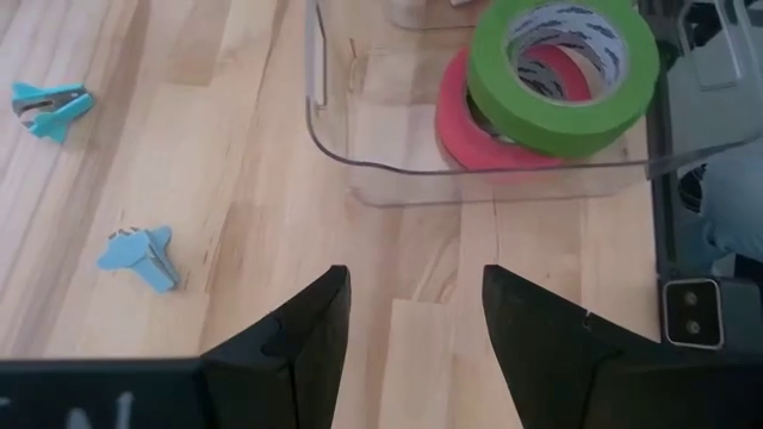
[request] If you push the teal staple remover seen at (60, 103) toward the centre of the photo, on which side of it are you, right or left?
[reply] left
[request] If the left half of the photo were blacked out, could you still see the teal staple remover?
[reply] no
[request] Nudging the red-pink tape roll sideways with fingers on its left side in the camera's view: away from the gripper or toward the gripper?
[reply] away from the gripper
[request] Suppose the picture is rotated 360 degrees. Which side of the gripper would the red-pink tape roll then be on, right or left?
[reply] right
